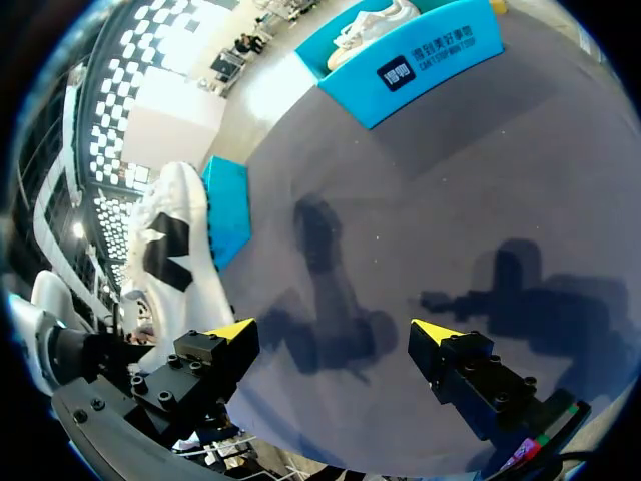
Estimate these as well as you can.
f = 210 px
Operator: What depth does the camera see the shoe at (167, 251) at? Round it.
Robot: It's roughly 17 centimetres from the lens.
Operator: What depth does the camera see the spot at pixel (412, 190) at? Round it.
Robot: It's roughly 29 centimetres from the lens.
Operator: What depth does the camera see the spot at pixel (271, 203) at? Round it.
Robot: It's roughly 52 centimetres from the lens.
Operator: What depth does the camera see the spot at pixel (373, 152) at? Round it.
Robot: It's roughly 34 centimetres from the lens.
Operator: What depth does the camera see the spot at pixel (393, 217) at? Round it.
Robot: It's roughly 30 centimetres from the lens.
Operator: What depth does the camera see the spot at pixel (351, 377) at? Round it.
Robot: It's roughly 31 centimetres from the lens.
